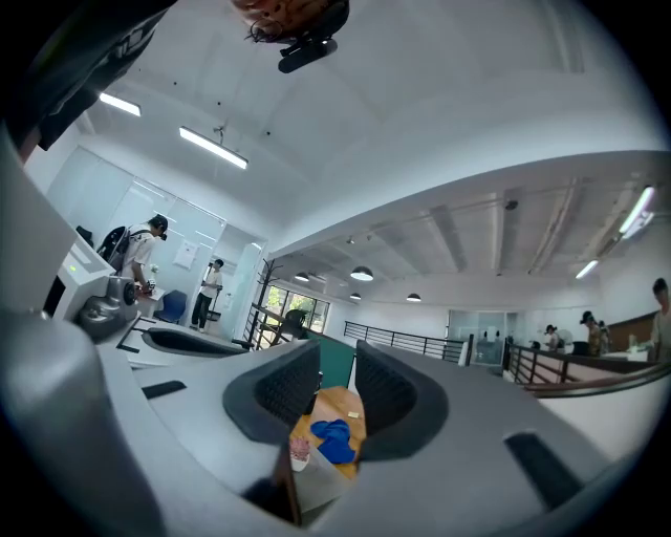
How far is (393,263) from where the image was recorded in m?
5.637

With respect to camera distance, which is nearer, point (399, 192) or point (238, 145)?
point (399, 192)

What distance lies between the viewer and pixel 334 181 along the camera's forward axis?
7.357 ft

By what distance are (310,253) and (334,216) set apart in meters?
4.774

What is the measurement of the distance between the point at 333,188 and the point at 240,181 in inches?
94.87

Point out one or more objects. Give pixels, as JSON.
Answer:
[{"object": "blue cloth", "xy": [332, 441]}]

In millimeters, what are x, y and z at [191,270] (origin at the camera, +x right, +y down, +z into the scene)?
(-2627, 84, 2278)

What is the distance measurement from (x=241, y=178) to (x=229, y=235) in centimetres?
131.3

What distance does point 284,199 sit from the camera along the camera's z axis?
3.646 meters

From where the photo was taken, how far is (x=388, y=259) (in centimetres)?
541.6

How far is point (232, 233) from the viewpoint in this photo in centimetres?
314.9

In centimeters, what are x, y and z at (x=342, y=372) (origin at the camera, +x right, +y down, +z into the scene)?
(4.0, 71.2, 93.1)

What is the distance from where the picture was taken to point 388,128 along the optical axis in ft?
5.557

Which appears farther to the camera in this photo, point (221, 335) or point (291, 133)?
point (221, 335)

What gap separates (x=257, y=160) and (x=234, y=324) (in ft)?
11.056

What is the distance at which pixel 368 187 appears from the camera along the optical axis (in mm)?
1537

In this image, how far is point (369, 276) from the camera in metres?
3.415

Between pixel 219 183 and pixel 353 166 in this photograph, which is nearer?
pixel 353 166
